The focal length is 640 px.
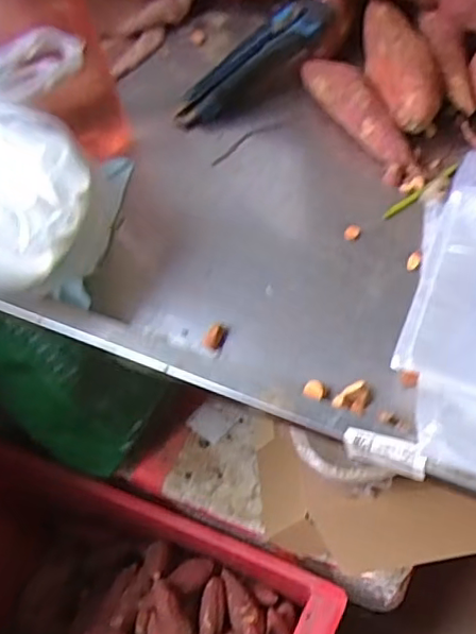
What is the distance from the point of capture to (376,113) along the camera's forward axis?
502 mm

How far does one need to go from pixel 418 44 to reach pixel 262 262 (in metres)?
0.209

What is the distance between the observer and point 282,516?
76.6 cm

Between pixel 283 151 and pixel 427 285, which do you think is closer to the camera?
pixel 427 285

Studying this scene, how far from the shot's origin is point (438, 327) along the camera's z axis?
1.268 ft

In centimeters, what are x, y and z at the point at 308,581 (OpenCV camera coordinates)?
(9.0, 34.3, 79.1)

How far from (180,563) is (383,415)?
2.204ft

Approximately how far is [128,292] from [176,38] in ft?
0.965

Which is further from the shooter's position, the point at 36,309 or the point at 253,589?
the point at 253,589

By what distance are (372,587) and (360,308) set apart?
0.526 metres

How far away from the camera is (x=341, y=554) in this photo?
2.358 feet

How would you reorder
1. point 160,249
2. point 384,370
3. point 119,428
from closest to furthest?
point 384,370, point 160,249, point 119,428

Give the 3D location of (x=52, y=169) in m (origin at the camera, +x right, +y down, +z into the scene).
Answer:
(-0.109, -0.087, 0.435)

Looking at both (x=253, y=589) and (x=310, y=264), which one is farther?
(x=253, y=589)

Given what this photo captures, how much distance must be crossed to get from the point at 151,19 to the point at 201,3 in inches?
2.48

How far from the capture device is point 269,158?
0.539 meters

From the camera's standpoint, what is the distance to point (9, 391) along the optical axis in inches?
31.96

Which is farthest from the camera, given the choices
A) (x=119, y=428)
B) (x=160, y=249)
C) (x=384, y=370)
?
(x=119, y=428)

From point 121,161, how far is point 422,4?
0.280 metres

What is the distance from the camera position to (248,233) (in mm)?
493

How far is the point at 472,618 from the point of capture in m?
0.996

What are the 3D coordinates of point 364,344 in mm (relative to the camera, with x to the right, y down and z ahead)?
(85, 19, 420)

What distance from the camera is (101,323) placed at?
17.66 inches
